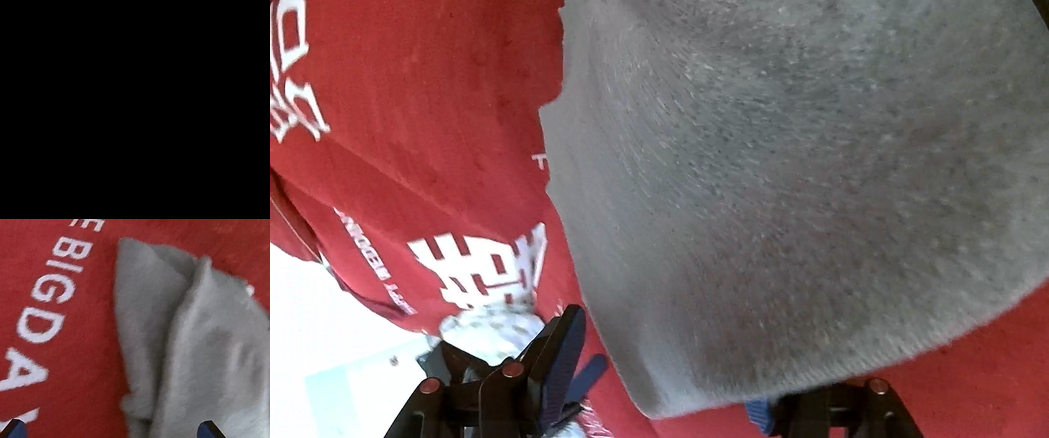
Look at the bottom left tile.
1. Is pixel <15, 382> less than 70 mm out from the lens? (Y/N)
N
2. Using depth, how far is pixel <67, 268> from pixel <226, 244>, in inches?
7.7
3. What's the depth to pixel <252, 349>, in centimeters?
23.5
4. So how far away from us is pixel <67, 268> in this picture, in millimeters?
164
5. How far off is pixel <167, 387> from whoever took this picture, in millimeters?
142
